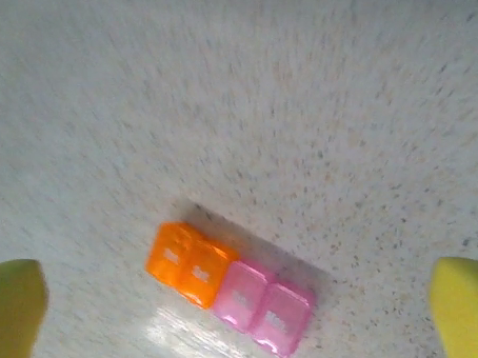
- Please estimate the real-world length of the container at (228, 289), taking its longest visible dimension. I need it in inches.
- 4.5 inches
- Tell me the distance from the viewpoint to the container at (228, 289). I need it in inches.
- 10.5 inches
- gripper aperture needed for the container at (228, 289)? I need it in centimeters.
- 3.8 centimeters
